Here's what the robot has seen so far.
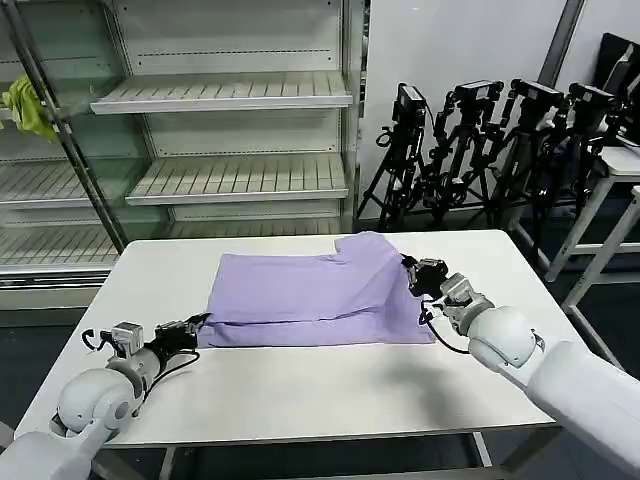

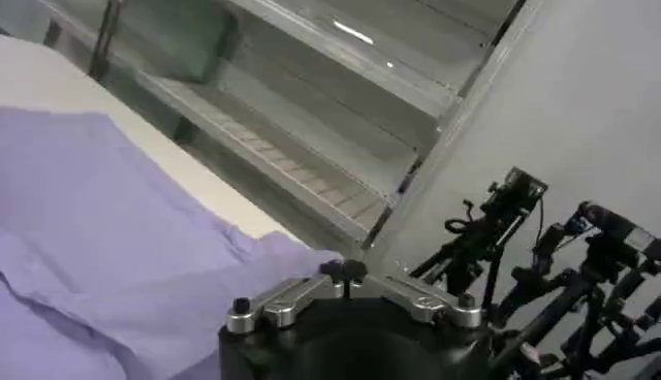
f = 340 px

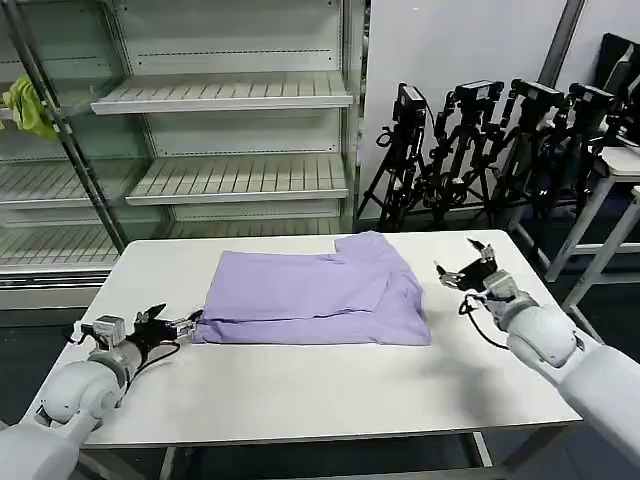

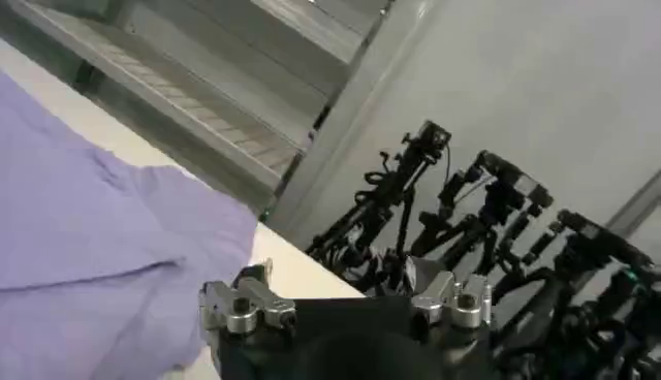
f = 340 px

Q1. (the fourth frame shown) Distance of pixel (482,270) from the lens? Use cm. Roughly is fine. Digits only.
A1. 103

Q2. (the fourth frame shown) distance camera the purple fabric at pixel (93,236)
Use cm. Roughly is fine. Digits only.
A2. 31

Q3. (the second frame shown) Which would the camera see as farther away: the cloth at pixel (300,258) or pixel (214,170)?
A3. pixel (214,170)

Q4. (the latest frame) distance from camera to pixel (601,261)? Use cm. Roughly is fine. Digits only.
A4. 88

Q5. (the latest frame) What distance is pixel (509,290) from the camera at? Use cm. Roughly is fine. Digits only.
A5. 109

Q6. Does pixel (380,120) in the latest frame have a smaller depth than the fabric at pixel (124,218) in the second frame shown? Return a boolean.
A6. false

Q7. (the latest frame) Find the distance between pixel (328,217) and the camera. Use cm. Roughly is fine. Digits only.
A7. 138

